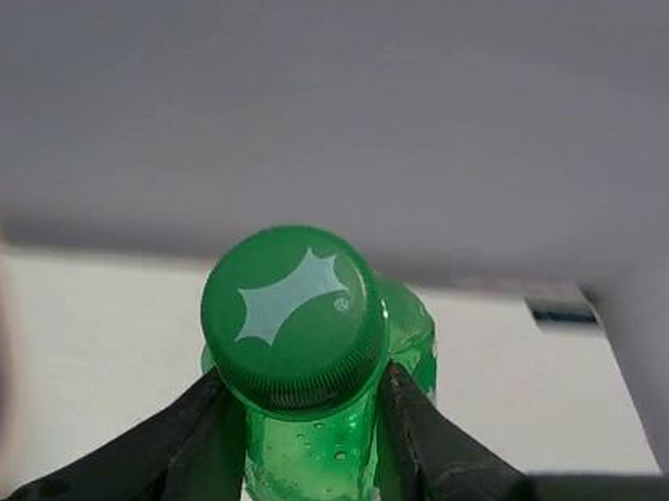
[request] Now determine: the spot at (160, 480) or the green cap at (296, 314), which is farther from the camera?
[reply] green cap at (296, 314)
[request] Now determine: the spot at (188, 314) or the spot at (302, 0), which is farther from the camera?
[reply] spot at (188, 314)
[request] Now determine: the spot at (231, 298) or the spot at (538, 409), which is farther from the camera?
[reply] spot at (538, 409)
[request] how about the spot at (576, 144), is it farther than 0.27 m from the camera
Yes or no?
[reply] yes
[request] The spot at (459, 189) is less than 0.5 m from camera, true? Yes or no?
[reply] no
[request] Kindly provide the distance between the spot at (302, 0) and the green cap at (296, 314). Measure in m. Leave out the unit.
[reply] 0.417
